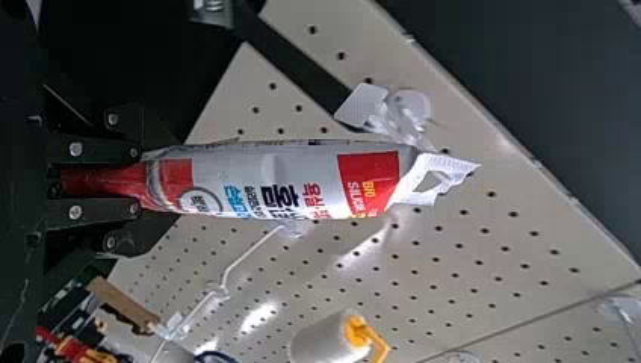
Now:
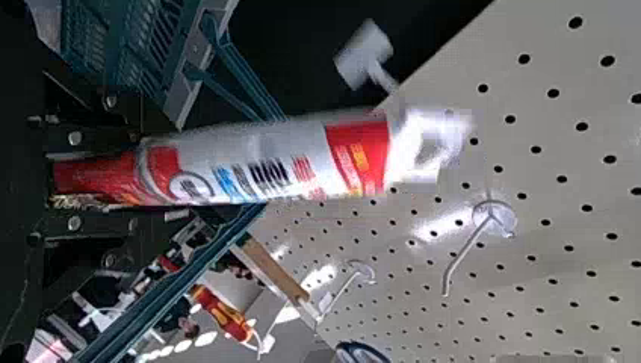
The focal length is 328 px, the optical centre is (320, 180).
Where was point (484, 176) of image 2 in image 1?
hidden
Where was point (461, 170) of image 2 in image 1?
hidden
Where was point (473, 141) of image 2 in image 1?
hidden
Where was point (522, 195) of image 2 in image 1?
hidden
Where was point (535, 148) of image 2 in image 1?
hidden
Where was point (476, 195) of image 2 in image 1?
hidden
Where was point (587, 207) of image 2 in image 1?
hidden
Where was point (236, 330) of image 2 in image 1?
out of view
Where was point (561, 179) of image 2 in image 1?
hidden
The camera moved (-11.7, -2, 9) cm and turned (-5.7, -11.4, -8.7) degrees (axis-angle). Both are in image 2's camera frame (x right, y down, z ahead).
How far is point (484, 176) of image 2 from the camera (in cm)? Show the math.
Same point in image 1: hidden, so can't triangulate
Estimated depth ≈ 25.6 cm
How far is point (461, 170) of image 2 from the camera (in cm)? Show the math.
Same point in image 1: hidden, so can't triangulate
Estimated depth ≈ 26.3 cm
